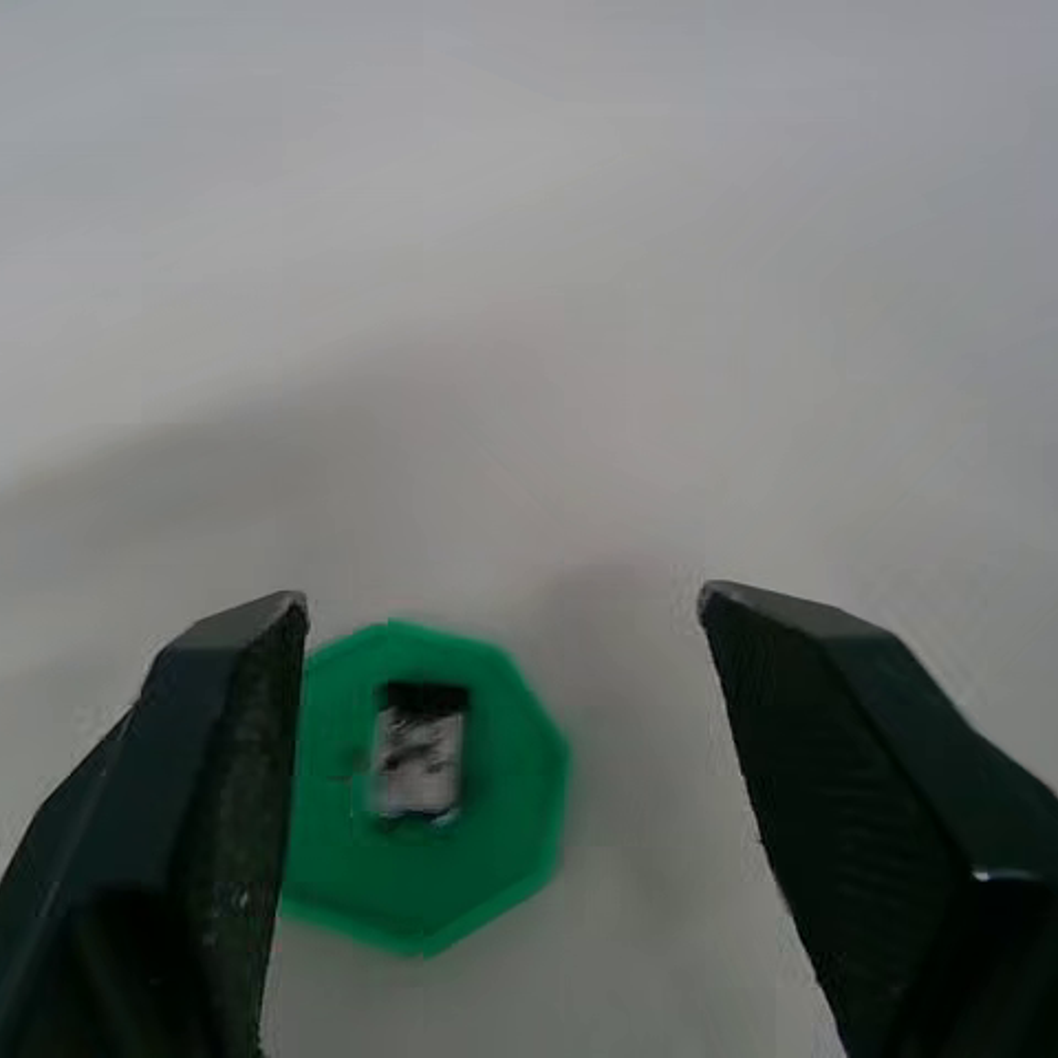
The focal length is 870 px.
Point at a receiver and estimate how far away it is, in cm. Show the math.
Position in the image: (417, 752)
Endpoints: (411, 819), (424, 683)
Apparent size = sqrt((424 - 411)^2 + (819 - 683)^2) = 137 px
True size ≈ 2.0 cm
Distance = focal length * true size / apparent size = 870 * 2.0 / 137 = 12.7 cm
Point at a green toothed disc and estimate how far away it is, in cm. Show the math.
Position in the image: (488, 829)
Endpoints: (415, 956), (445, 633)
Apparent size = sqrt((445 - 415)^2 + (956 - 633)^2) = 324 px
True size ≈ 4.7 cm
Distance = focal length * true size / apparent size = 870 * 4.7 / 324 = 12.6 cm
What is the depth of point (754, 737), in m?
0.086
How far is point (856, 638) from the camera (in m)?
0.073
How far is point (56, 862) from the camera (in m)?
0.059
